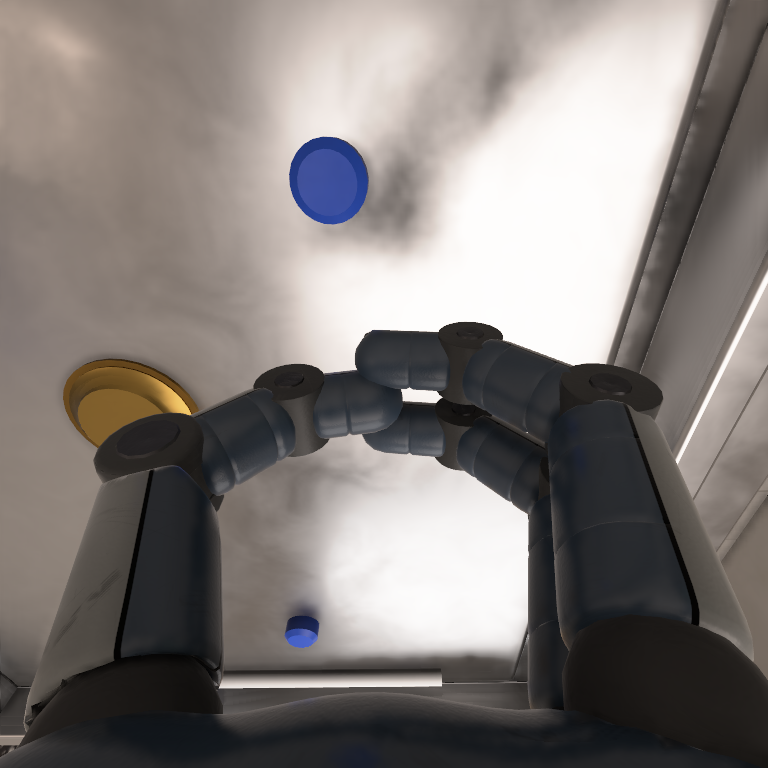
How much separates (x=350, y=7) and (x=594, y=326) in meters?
0.18

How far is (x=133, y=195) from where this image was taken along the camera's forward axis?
0.601 ft

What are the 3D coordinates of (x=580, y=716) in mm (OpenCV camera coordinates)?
(18, 30, 35)

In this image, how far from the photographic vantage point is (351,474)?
0.915 feet

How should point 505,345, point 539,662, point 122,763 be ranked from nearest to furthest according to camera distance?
1. point 122,763
2. point 539,662
3. point 505,345

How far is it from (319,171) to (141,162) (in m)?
0.08

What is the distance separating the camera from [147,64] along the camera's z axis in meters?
0.16

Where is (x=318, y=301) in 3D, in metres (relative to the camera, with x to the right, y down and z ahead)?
(-0.035, -0.044, 0.210)

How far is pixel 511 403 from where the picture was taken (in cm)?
8.4

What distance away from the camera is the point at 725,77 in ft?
0.54

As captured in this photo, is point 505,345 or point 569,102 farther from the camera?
point 569,102

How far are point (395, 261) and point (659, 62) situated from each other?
13.1 cm

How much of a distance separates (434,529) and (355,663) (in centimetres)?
24.0

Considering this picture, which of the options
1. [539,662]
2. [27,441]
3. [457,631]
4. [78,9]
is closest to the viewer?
[539,662]

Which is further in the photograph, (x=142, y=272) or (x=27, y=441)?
(x=27, y=441)

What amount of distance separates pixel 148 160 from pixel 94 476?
0.22 metres

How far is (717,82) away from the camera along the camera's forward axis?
6.46 inches

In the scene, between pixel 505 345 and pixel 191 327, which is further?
pixel 191 327

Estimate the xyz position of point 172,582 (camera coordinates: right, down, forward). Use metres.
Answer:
(-0.030, 0.028, 0.056)

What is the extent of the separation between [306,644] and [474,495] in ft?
0.78

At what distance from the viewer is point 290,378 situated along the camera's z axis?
0.10m

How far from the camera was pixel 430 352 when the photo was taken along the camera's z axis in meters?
0.10

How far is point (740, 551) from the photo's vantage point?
1680 millimetres
